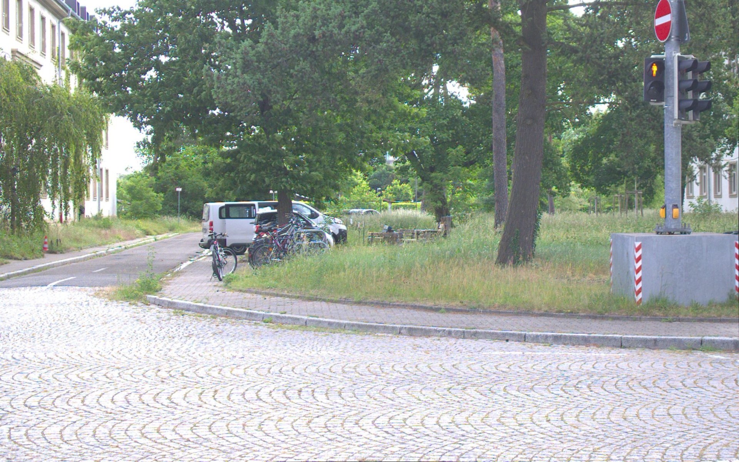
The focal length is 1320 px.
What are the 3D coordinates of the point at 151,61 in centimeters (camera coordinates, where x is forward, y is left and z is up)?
(3728, 608, 464)

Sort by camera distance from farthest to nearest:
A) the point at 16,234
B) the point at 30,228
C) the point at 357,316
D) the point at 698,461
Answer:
the point at 30,228, the point at 16,234, the point at 357,316, the point at 698,461

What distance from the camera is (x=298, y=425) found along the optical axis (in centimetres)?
919

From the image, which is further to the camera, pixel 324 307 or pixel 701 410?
pixel 324 307

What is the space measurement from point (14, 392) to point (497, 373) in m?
4.25

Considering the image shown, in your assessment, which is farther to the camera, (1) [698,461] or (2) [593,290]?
(2) [593,290]

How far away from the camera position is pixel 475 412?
32.2 ft

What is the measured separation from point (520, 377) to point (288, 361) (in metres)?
2.56

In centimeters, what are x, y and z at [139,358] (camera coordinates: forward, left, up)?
(1337, 230, -133)

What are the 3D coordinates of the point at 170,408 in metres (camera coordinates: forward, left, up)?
(9.94, 1.48, -1.37)

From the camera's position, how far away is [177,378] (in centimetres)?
1155

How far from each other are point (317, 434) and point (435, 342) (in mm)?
6843

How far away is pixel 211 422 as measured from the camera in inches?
365

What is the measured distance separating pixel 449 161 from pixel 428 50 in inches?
1549

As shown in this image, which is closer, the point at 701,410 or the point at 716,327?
the point at 701,410

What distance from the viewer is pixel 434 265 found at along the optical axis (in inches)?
979

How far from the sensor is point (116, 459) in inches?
319

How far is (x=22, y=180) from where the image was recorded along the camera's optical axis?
156 ft

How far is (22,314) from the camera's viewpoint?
19404mm

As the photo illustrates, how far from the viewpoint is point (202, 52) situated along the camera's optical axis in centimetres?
3526

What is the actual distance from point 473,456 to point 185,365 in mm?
5130

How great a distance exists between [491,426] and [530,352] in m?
5.26

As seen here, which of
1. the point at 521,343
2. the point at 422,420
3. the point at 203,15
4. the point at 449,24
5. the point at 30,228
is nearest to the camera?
the point at 422,420
